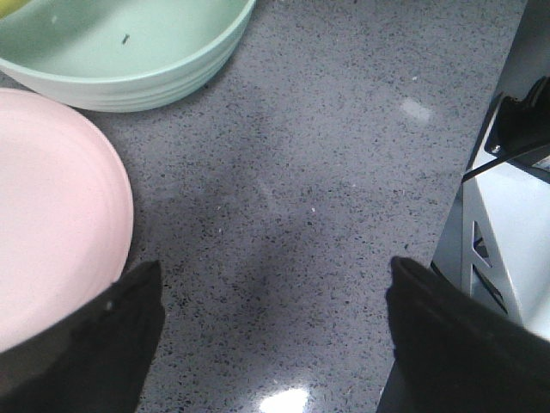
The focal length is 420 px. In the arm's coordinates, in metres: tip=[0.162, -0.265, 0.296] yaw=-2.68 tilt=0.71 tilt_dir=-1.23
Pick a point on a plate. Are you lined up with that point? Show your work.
Plate: pixel (67, 208)
Where the gripper would land, going straight down: (236, 329)
Error right in the picture ≈ -0.117 m
Error up in the picture ≈ 0.074 m
Picture right, in the arm's axes = (cos(yaw), sin(yaw)) = (cos(-2.68), sin(-2.68)) = (-0.895, -0.445)
Picture up, in the arm's axes = (-sin(yaw), cos(yaw)) = (0.445, -0.895)
Move = error right × picture right + error up × picture up = -0.117 × (-0.895, -0.445) + 0.074 × (0.445, -0.895) = (0.138, -0.014) m
Target = tip + move = (0.162, -0.265) + (0.138, -0.014) = (0.300, -0.279) m
Distance to move = √(0.138² + (-0.014)²) = 0.139 m
Lined up (within 0.02 m)? 0.139 ≥ 0.02, so no
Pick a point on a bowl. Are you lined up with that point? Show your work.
Bowl: pixel (98, 55)
Where the gripper would land, going straight down: (236, 329)
Error right in the picture ≈ -0.115 m
Error up in the picture ≈ 0.191 m
Picture right, in the arm's axes = (cos(yaw), sin(yaw)) = (cos(-2.68), sin(-2.68)) = (-0.895, -0.445)
Picture up, in the arm's axes = (-sin(yaw), cos(yaw)) = (0.445, -0.895)
Move = error right × picture right + error up × picture up = -0.115 × (-0.895, -0.445) + 0.191 × (0.445, -0.895) = (0.188, -0.120) m
Target = tip + move = (0.162, -0.265) + (0.188, -0.120) = (0.350, -0.385) m
Distance to move = √(0.188² + (-0.120)²) = 0.223 m
Lined up (within 0.02 m)? 0.223 ≥ 0.02, so no
